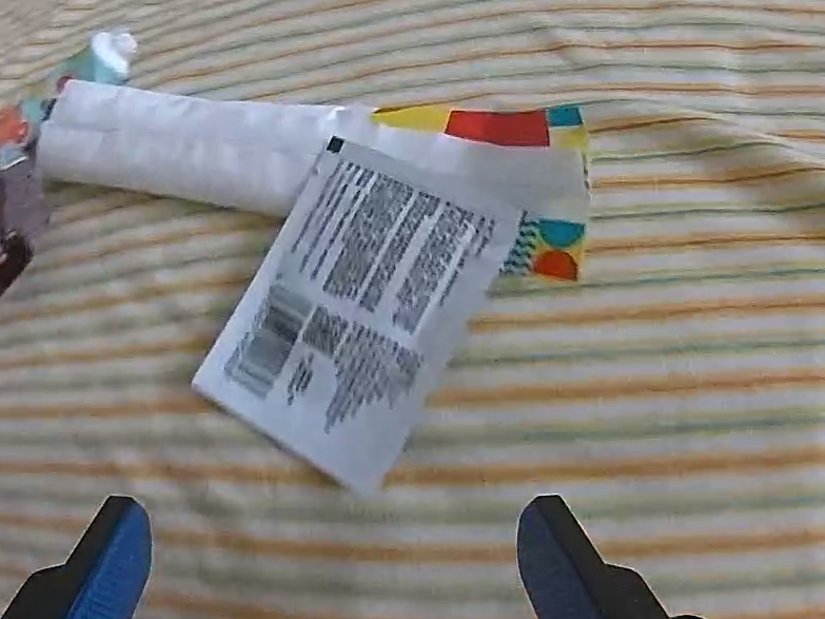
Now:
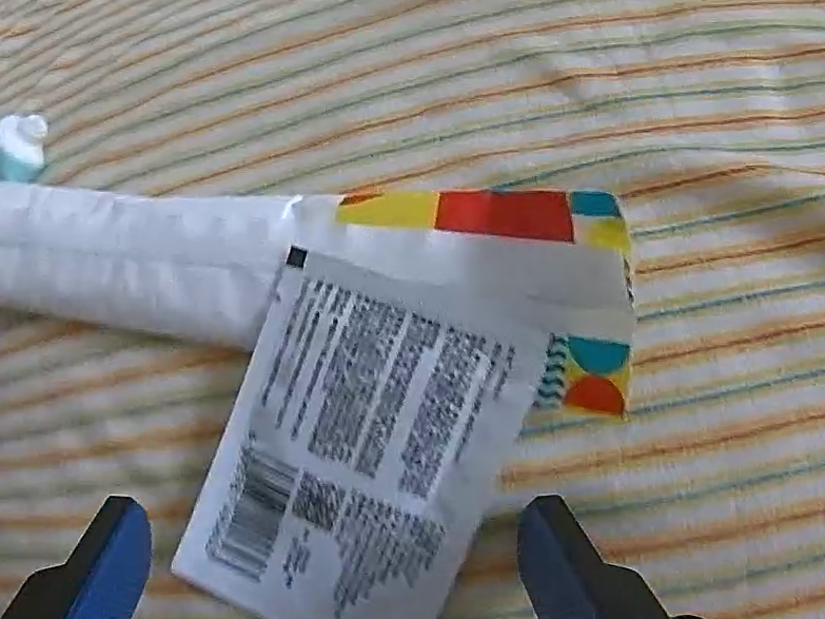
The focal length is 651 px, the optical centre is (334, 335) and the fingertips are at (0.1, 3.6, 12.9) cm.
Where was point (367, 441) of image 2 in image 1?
[371, 282]
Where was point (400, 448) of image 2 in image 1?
[397, 289]
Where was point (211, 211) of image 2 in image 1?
[272, 110]
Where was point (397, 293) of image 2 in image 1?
[410, 175]
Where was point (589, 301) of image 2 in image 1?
[556, 191]
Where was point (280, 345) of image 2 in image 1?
[312, 208]
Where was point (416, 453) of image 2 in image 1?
[409, 294]
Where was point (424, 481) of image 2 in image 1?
[412, 317]
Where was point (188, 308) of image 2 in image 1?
[241, 179]
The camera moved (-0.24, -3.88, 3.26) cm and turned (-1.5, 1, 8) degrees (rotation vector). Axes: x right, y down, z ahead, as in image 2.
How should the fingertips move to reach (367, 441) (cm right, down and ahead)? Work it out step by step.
Match in image 1: (371, 282)
Lens distortion: small
Without the rotation = (371, 282) rotated by (1.5, -1, -8) degrees = (351, 261)
Disparity in y = 261 - 441 = -180 px
Pixels from centre = 261 - 335 = -74 px
Depth = (focal length * move down - pixels from centre * move ahead) / disparity = (651 * (-3.88) - (-74) * 3.26) / (-180) = (-2525.88 - (-241.24)) / (-180) = -2284.64 / (-180) = 12.7 cm
Right of the camera = (x - centre x) * depth / focal length = (367 - 334) * 12.7 / 651 = 0.6 cm
Down from the camera = (y - centre y) * depth / focal length = (441 - 335) * 12.7 / 651 = 2.1 cm
From the fingertips = (right, down, depth) - fingertips = (0.6, 2.1, 12.7) - (0.1, 3.6, 12.9) = (0.5, -1.5, -0.2) cm
If I closed now, would that point be between the fingertips? maybe
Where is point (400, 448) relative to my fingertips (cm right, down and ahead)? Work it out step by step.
Match in image 1: (397, 289)
Lens distortion: small
Without the rotation = (397, 289) rotated by (1.5, -1, -8) degrees = (378, 264)
Disparity in y = 264 - 448 = -184 px
Pixels from centre = 264 - 335 = -71 px
Depth = (focal length * move down - pixels from centre * move ahead) / disparity = (651 * (-3.88) - (-71) * 3.26) / (-184) = (-2525.88 - (-231.46)) / (-184) = -2294.42 / (-184) = 12.5 cm
Right of the camera = (x - centre x) * depth / focal length = (400 - 334) * 12.5 / 651 = 1.3 cm
Down from the camera = (y - centre y) * depth / focal length = (448 - 335) * 12.5 / 651 = 2.2 cm
From the fingertips = (right, down, depth) - fingertips = (1.3, 2.2, 12.5) - (0.1, 3.6, 12.9) = (1.2, -1.4, -0.4) cm
If I closed now, would that point be between the fingertips? maybe
